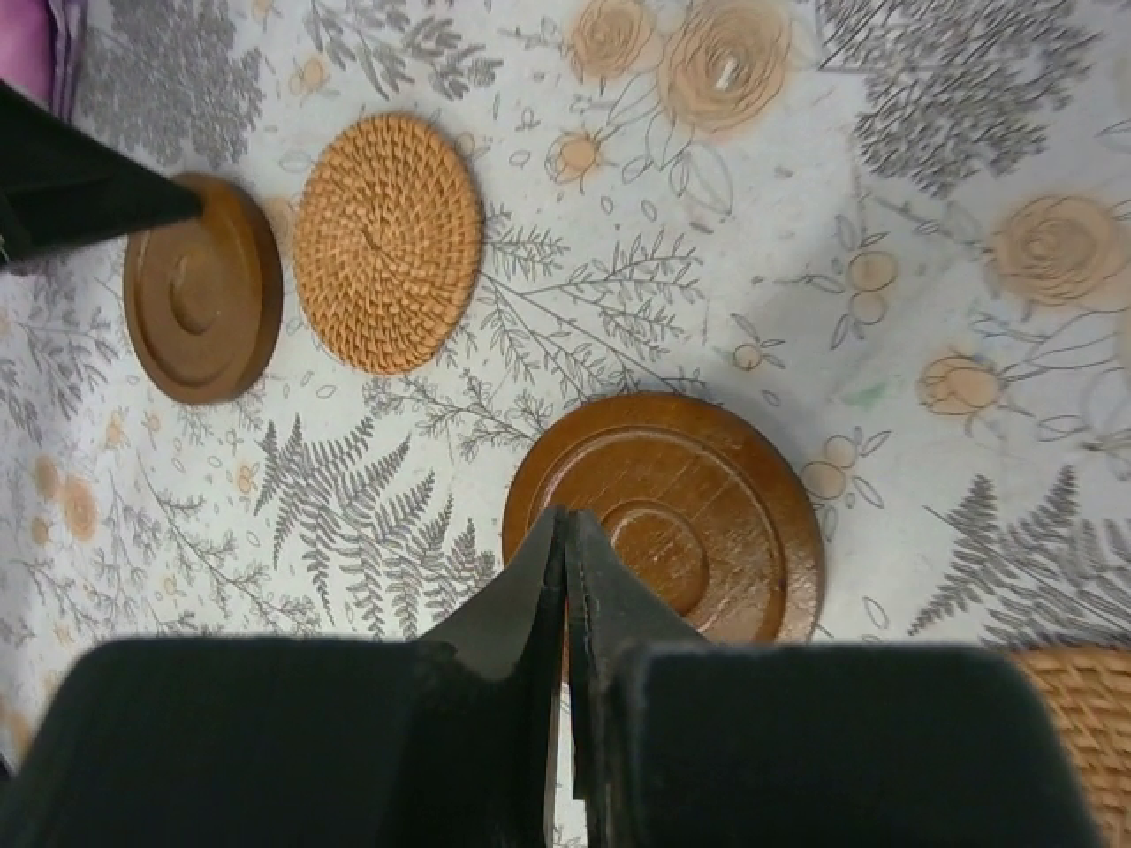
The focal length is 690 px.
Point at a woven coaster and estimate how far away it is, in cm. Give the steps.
Position in the image: (391, 219)
Opposite edges: (362, 368), (412, 119)
Span in the image = √((412 − 362)² + (368 − 119)²) = 254 px
True span ≈ 9.7 cm
Distance = focal length × true span ÷ span in the image = 690 × 9.7 ÷ 254 = 26.4 cm
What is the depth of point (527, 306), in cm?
24.7
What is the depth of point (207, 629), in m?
0.36
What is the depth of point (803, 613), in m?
0.20
